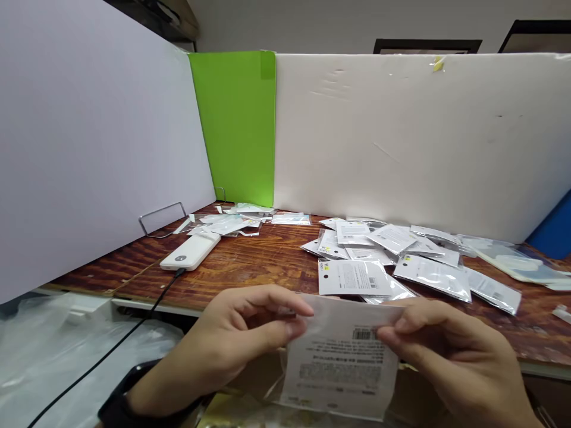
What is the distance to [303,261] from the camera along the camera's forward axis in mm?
446

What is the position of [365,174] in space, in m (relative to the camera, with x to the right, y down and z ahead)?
(0.260, -0.170, 0.590)

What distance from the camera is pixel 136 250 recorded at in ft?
1.58

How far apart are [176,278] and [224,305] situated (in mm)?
290

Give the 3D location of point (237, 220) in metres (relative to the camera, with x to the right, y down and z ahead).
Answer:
(-0.144, 0.026, 0.585)

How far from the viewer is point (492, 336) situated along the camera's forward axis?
114 mm

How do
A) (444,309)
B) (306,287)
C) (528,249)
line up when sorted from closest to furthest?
(444,309) → (306,287) → (528,249)

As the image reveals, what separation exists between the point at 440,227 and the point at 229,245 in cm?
66.8

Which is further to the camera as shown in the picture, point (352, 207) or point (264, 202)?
point (264, 202)

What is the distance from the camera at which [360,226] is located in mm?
508

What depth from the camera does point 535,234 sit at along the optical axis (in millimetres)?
534

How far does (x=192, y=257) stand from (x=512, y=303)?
637 millimetres

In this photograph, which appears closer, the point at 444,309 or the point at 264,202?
the point at 444,309

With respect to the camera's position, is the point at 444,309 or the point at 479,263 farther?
the point at 479,263

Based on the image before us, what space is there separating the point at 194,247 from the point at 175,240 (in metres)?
0.12

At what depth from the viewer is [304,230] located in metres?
0.59

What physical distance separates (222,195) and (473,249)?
0.89 metres

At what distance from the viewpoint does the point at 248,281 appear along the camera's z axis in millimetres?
384

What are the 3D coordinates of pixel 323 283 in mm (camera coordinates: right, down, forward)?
(76, 180, 361)

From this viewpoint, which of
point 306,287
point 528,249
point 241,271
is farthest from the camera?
point 528,249

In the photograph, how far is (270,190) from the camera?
0.71 metres

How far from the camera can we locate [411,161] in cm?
52.8

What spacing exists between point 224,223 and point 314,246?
0.900ft
